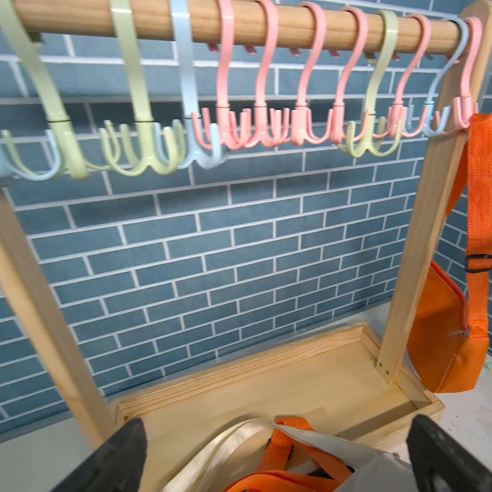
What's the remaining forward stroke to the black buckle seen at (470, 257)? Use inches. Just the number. 9.2
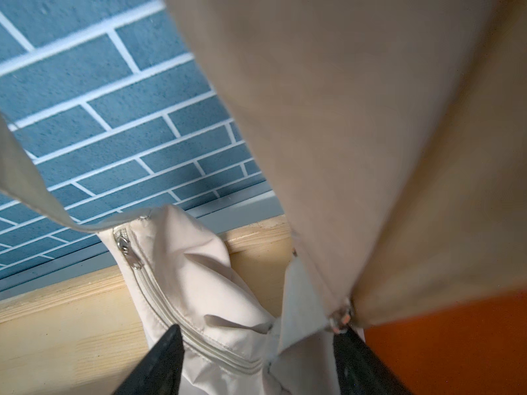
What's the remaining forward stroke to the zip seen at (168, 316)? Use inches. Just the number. 3.8
